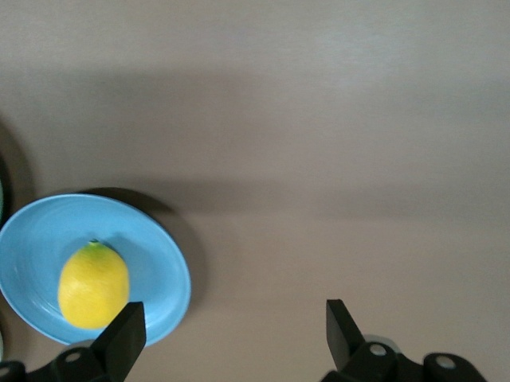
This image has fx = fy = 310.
1. Should the hand be moved left or right to match up with the blue plate seen at (52, 227)?
left
2. How far am I from the lemon, measured at the fingertips?
18.4cm
3. Find how much the blue plate seen at (52, 227) is above or below the end effector axis, per the wrist camera.
up 0.7cm
4. What's the remaining forward stroke to the blue plate seen at (52, 227)?
15.2cm
